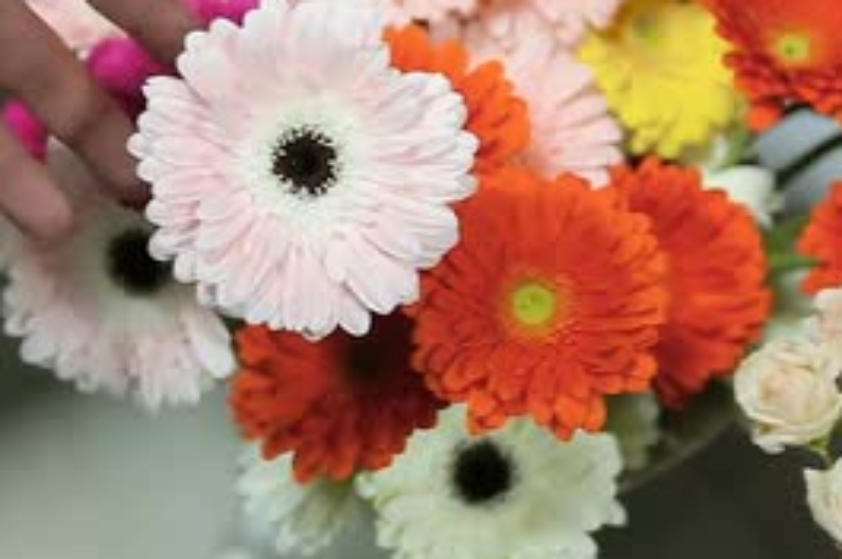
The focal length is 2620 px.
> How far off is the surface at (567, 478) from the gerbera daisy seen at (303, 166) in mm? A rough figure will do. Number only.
173
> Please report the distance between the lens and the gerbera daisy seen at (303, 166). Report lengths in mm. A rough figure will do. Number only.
739
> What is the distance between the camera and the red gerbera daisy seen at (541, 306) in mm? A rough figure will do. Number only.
774
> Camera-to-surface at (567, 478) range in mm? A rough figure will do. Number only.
848
